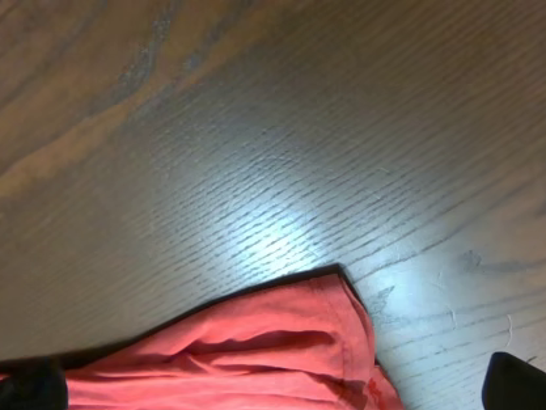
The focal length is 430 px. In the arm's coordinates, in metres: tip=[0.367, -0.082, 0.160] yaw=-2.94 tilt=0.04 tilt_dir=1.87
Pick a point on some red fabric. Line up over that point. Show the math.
Red fabric: at (253, 387)
Spot straight below the gripper: (271, 160)
Error right in the image ~ -0.013 m
Error up in the image ~ -0.180 m
Image right, in the arm's axes = (cos(yaw), sin(yaw)) = (cos(-2.94), sin(-2.94)) = (-0.980, -0.200)
Image up, in the arm's axes = (-sin(yaw), cos(yaw)) = (0.200, -0.980)
Move = error right * image right + error up * image up = -0.013 * (-0.980, -0.200) + (-0.180) * (0.200, -0.980) = (-0.023, 0.179) m
New position = tip + move = (0.367, -0.082) + (-0.023, 0.179) = (0.344, 0.097) m
Distance to move = sqrt((-0.023)**2 + 0.179**2) = 0.180 m
Lined up before the move (within 0.02 m)? 0.180 >= 0.02, so no
